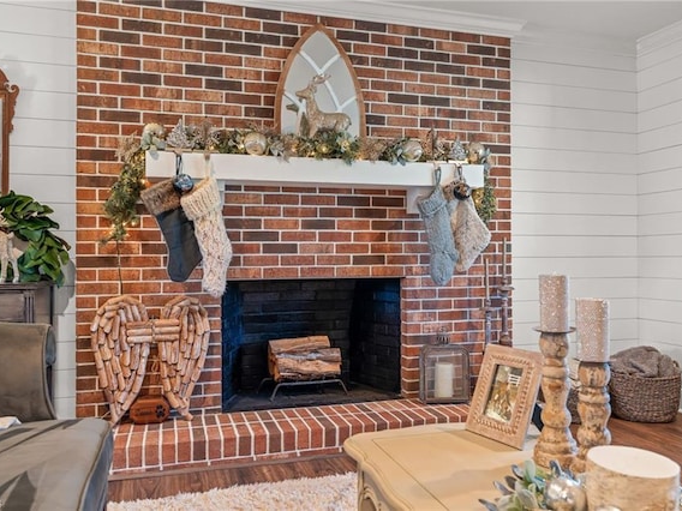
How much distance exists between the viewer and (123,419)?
2683 millimetres

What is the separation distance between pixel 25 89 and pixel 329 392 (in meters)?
2.37

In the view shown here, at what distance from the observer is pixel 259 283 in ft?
10.5

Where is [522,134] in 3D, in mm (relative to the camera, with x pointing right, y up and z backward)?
(1218, 808, -3534)

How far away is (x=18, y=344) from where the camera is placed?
1666mm

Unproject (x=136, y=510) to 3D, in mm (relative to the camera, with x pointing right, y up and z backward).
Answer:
(-799, -996, -2042)

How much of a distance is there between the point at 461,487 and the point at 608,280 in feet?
9.91

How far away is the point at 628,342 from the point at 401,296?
1827 millimetres

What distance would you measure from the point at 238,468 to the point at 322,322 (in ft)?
3.64

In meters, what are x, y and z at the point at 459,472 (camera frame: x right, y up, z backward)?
(0.29, -0.53, -1.30)

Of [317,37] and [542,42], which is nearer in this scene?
[317,37]

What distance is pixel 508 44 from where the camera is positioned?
3.40m

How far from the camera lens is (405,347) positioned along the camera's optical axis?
3186 millimetres

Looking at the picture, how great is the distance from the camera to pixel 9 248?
2.39m

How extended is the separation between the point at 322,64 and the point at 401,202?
3.03ft

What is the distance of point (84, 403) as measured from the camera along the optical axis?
2.70 m

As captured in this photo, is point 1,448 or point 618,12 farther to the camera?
point 618,12

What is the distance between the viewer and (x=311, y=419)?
2746 millimetres

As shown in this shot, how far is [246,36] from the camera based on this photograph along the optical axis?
9.62 feet

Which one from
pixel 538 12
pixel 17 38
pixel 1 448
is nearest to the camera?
pixel 1 448

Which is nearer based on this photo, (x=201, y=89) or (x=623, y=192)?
(x=201, y=89)

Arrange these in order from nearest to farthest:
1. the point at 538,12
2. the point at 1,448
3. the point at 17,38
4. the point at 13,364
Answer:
1. the point at 1,448
2. the point at 13,364
3. the point at 17,38
4. the point at 538,12

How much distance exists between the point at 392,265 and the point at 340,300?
44cm
